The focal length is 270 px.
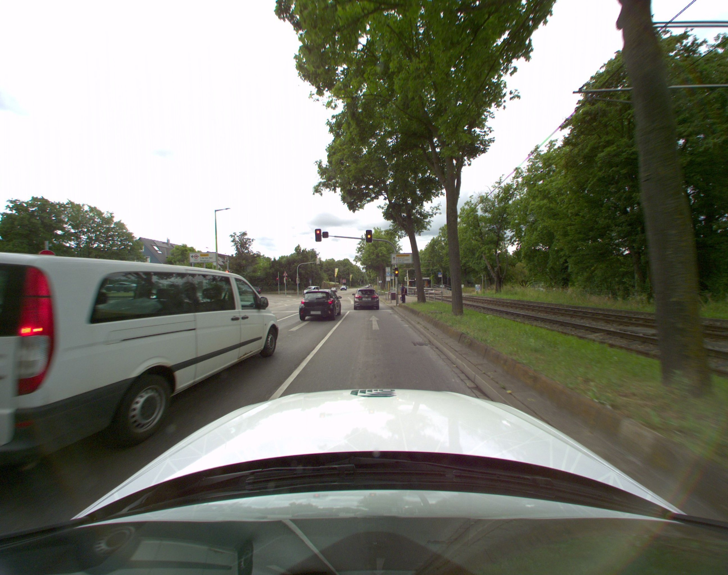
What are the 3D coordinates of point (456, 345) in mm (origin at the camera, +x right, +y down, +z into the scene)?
(2001, 1346, 6220)

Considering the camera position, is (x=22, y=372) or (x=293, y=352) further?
(x=293, y=352)

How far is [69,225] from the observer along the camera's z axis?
3533 centimetres

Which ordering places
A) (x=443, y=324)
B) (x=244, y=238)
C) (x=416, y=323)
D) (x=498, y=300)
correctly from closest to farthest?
(x=443, y=324) < (x=416, y=323) < (x=498, y=300) < (x=244, y=238)

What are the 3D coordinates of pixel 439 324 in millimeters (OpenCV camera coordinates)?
(2248, 1203, 8694)

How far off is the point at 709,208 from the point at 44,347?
2144 centimetres

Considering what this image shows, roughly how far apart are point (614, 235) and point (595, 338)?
13056mm

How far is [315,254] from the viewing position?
71.9 metres

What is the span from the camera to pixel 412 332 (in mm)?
9136

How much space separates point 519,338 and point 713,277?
15.1m

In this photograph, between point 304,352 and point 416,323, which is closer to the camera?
point 304,352

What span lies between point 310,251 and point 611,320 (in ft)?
210

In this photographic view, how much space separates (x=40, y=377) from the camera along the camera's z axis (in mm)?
1933

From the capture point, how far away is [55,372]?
202 cm

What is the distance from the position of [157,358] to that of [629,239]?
20287mm

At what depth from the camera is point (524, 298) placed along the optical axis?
2283 cm

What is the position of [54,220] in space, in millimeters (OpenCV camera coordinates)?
(-38476, -7877, 33294)

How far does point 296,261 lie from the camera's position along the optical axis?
60443mm

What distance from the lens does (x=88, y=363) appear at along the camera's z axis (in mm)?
2245

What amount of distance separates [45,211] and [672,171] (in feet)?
173

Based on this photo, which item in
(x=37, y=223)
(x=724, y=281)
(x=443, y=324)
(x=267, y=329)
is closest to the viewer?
(x=267, y=329)

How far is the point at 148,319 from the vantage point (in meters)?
2.86

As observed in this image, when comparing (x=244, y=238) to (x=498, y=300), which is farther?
(x=244, y=238)
